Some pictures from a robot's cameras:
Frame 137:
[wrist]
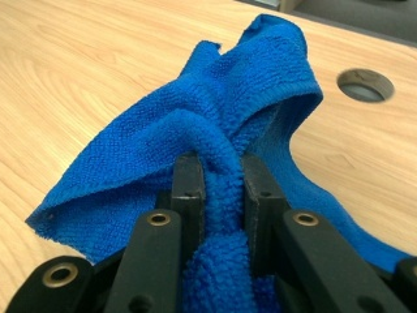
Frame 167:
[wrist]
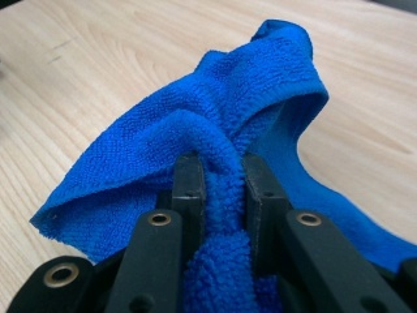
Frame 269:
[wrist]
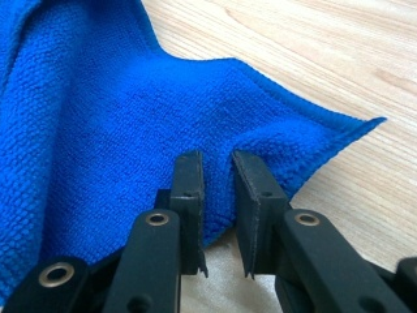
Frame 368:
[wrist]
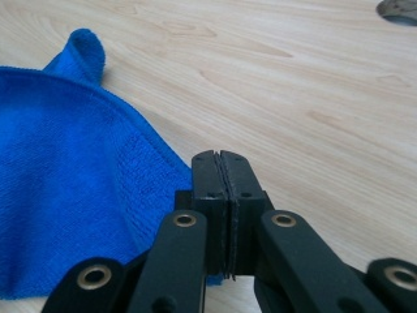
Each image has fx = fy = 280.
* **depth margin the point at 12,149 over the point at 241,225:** 96 mm
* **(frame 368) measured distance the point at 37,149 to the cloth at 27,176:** 20 mm
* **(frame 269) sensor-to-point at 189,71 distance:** 117 mm
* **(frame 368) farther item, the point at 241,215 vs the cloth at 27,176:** The cloth at 27,176
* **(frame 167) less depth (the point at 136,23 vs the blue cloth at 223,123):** The blue cloth at 223,123
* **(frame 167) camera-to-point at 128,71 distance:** 279 mm
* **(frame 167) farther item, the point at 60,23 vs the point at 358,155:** The point at 60,23
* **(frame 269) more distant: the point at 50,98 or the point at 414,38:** The point at 414,38
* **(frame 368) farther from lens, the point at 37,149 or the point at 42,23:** The point at 42,23
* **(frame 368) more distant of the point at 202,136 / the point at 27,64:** The point at 27,64
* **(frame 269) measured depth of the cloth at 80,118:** 106 mm
